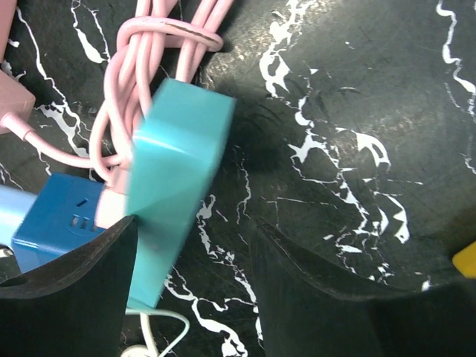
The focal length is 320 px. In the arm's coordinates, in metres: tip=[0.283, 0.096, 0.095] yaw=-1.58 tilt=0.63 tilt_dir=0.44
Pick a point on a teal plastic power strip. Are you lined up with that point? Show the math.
Teal plastic power strip: at (181, 135)
Spot straight below the gripper: (192, 223)
Gap right in the picture ≈ 0.000 m
Gap up in the picture ≈ 0.043 m
Picture right, in the arm's axes = (cos(yaw), sin(yaw)) = (cos(-1.58), sin(-1.58)) = (-0.009, -1.000)
Picture up, in the arm's axes = (-sin(yaw), cos(yaw)) = (1.000, -0.009)
Move = gap right × picture right + gap up × picture up = 0.000 × (-0.009, -1.000) + 0.043 × (1.000, -0.009) = (0.043, 0.000) m
New position = tip + move = (0.283, 0.096) + (0.043, 0.000) = (0.326, 0.096) m
Length of the move = √(0.043² + 0.000²) = 0.043 m
Lined up (within 0.02 m)? 0.043 ≥ 0.02, so no
